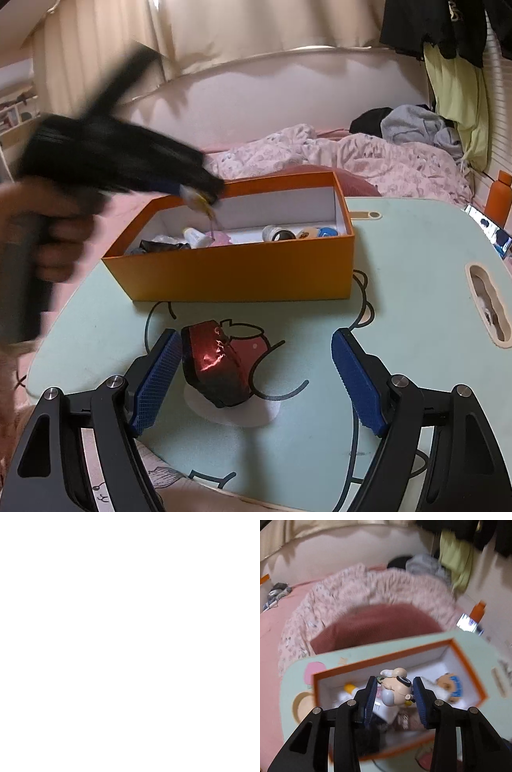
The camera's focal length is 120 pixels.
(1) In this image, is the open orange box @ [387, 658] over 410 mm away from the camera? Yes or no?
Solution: No
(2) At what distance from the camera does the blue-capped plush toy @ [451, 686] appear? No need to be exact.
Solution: About 175 mm
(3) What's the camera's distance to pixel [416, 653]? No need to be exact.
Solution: About 192 mm
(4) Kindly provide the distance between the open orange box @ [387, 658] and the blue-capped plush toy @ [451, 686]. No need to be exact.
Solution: About 122 mm
